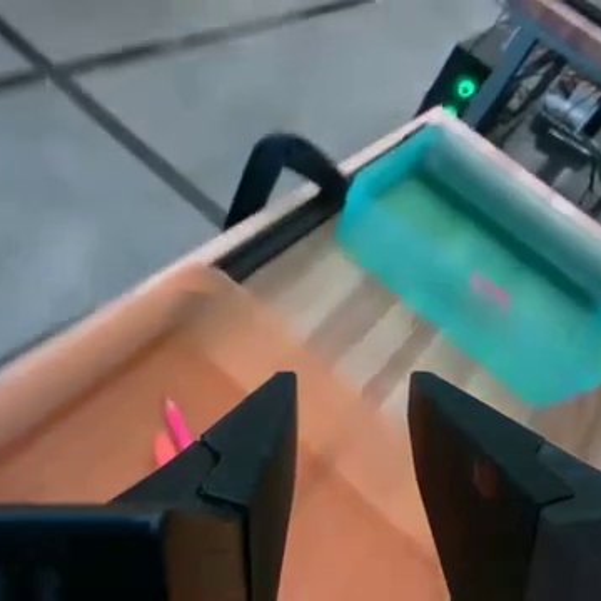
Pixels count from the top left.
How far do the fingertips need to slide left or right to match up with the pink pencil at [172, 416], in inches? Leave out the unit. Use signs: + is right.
-3.9
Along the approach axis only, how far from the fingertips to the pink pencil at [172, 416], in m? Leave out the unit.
0.198
